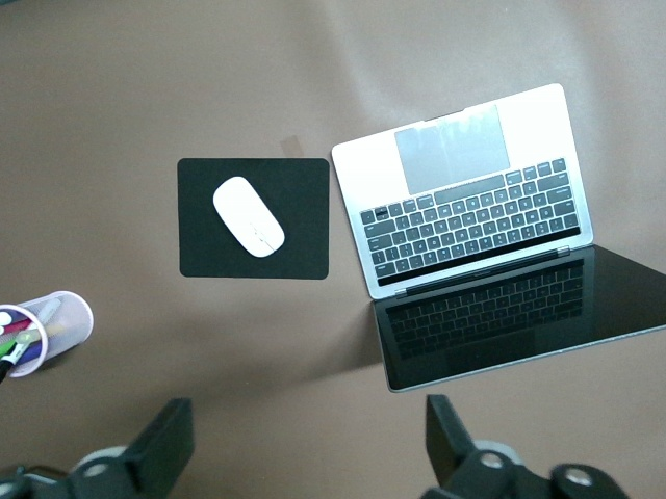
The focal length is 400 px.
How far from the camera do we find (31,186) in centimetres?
55.5

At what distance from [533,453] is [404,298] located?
0.965ft

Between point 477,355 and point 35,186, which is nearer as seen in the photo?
point 477,355

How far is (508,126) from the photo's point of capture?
50.9 cm

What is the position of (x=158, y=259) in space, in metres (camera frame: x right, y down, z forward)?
(-0.247, 0.008, 0.558)

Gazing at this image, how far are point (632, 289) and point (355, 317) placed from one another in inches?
12.40

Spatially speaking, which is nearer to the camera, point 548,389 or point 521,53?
point 521,53

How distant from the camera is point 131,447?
0.116m

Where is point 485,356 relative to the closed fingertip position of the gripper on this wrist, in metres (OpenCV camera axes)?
(0.146, 0.031, 0.201)

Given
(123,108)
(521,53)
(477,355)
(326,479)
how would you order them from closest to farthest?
(477,355) → (521,53) → (123,108) → (326,479)

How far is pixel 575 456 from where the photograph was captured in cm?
55.9

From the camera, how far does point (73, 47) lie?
0.531 metres

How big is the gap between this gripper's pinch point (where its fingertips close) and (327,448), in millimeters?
467

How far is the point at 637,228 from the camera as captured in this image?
1.708 ft

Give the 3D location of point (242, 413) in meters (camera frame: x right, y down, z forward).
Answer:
(-0.134, 0.229, 0.578)

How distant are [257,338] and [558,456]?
45.3 centimetres

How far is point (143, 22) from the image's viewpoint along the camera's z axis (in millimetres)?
523

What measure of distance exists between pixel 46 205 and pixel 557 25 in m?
0.716

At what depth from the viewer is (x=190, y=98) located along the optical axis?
0.531 meters

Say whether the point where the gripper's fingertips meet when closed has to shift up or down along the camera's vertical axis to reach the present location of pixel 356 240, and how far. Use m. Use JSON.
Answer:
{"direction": "up", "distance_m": 0.080}

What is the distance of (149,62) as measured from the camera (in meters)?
0.528

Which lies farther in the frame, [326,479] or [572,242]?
[326,479]

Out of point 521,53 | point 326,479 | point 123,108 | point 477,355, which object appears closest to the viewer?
point 477,355

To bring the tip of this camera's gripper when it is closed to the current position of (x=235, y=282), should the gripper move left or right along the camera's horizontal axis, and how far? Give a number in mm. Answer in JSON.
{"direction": "left", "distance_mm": 128}

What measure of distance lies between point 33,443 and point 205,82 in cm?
58.7

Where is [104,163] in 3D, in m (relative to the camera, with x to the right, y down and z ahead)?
(-0.317, -0.123, 0.547)

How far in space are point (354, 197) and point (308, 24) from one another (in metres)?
0.228
